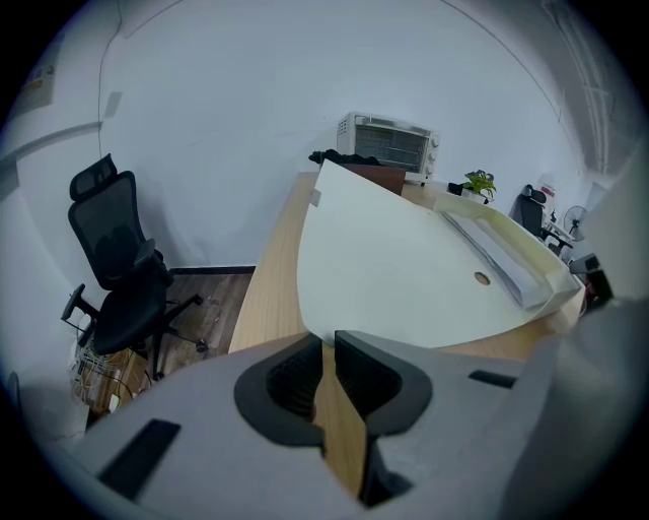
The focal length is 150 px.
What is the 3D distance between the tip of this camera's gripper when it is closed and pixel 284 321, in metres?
0.049

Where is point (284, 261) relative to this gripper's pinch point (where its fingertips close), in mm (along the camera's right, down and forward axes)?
(-63, -47, 84)

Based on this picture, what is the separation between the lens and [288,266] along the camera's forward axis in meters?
0.186

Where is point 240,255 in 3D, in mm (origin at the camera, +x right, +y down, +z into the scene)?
(-671, -12, 1095)

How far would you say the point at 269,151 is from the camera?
2.266ft

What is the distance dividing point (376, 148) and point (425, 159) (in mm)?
234

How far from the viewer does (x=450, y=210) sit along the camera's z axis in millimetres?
317

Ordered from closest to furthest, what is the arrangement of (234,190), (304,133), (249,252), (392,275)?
(392,275)
(304,133)
(234,190)
(249,252)

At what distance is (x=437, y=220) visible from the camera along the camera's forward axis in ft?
0.921

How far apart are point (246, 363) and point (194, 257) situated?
150.2 centimetres

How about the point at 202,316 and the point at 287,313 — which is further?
the point at 202,316

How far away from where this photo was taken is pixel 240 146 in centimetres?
64.9

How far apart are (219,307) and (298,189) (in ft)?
3.460

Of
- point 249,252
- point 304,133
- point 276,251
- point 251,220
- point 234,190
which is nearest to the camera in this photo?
point 276,251

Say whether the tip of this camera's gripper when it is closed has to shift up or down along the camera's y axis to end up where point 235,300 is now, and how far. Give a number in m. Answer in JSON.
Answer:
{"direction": "down", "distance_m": 0.273}

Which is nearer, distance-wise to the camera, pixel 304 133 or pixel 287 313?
pixel 287 313

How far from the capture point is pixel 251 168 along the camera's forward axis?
73.2 cm

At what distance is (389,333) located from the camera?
124 mm

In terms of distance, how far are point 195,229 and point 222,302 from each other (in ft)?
1.932

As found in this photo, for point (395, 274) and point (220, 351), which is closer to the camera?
point (395, 274)

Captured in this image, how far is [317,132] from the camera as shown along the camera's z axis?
0.654 m

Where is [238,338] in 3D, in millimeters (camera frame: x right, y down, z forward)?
(-76, 71, 112)

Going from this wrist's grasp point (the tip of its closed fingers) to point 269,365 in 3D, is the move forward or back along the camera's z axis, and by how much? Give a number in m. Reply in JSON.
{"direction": "back", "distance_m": 0.050}

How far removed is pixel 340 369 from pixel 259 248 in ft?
3.630

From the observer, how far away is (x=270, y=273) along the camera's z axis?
0.175 meters

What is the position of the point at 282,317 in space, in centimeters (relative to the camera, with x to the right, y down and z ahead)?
(-4.1, 5.5, 13.1)

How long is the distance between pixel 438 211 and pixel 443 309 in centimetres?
30.0
